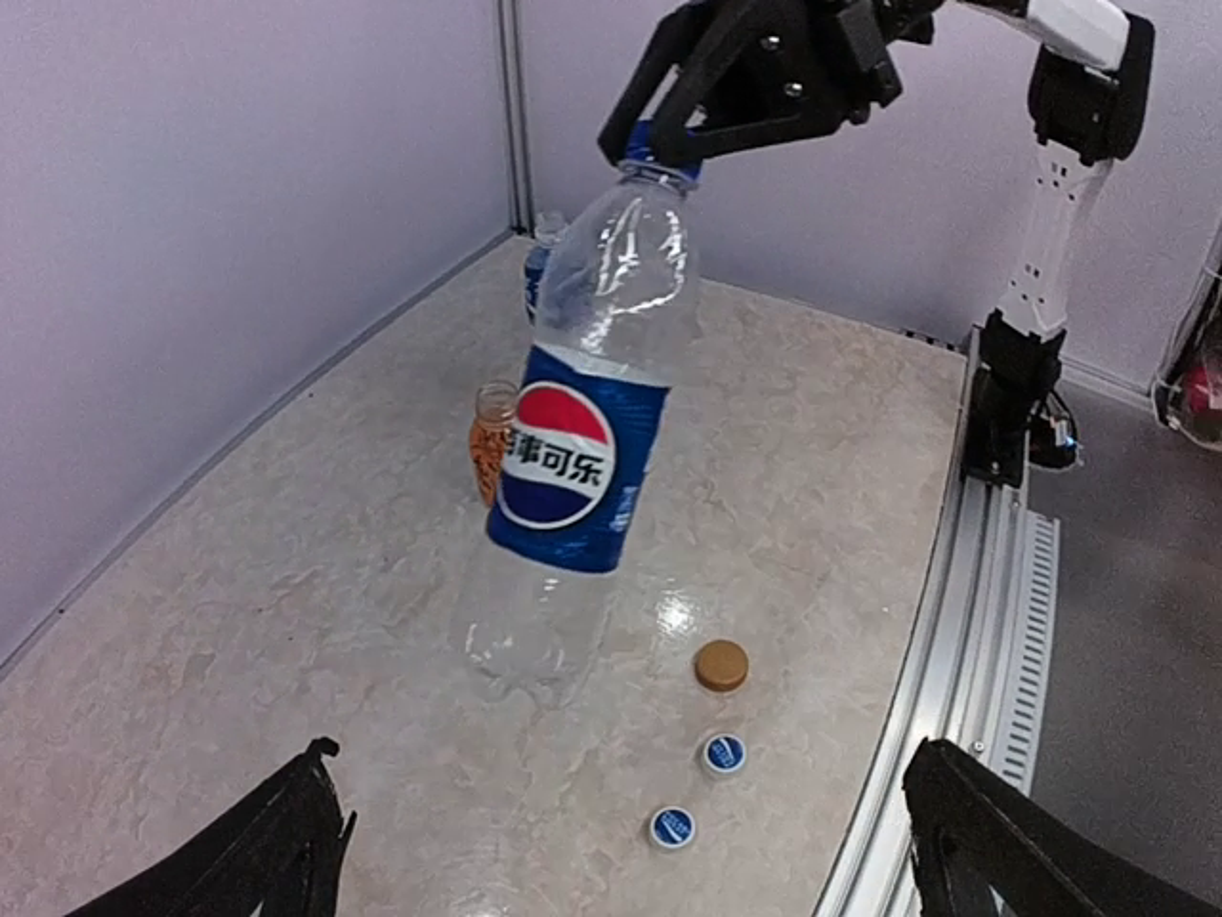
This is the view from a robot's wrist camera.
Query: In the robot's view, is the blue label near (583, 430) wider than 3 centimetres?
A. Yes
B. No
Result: A
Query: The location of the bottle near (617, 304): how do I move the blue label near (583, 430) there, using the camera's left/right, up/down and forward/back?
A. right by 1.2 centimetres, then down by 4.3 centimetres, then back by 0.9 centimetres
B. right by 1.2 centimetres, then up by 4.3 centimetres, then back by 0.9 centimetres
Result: B
